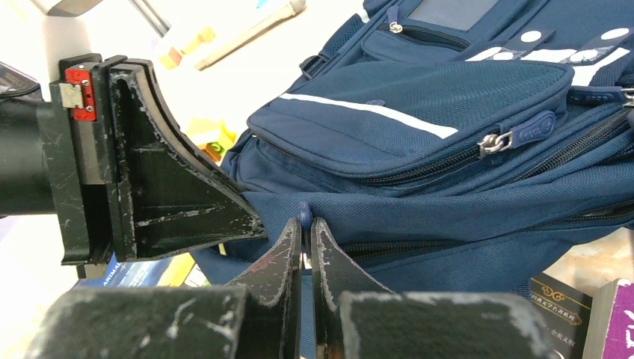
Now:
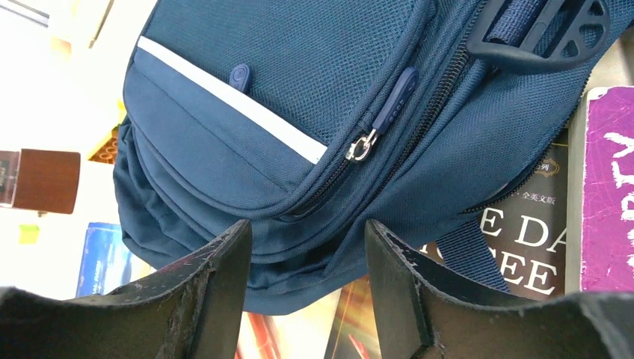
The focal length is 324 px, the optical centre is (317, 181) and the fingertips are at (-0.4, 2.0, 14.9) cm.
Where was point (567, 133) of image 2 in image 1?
[591, 300]
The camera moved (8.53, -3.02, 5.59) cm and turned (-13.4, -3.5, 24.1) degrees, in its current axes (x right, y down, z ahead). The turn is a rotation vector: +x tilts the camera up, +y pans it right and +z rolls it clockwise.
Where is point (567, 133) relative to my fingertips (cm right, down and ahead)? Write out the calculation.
In image 1: (591, 300)
Lens distortion: small
With the camera's turn undone = (591, 300) rotated by (13.4, 3.5, -24.1) degrees = (632, 97)
Disparity in x = 632 − 567 = 65 px
Pixels from centre = 632 − 317 = 315 px
Depth = (focal length × move right − pixels from centre × move ahead) ÷ disparity = (324 × 8.53 − 315 × 5.59) ÷ 65 = (2763.72 − 1760.85) ÷ 65 = 1002.87 ÷ 65 = 15.4 cm
Right of the camera = (x − centre x) × depth ÷ focal length = (567 − 317) × 15.4 ÷ 324 = 11.9 cm
Down from the camera = (y − centre y) × depth ÷ focal length = (133 − 181) × 15.4 ÷ 324 = -2.3 cm
Offset = (right, down, depth) − fingertips = (11.9, -2.3, 15.4) − (-0.4, 2.0, 14.9) = (12.3, -4.3, 0.5) cm
If I closed now, would that point be between the fingertips? no
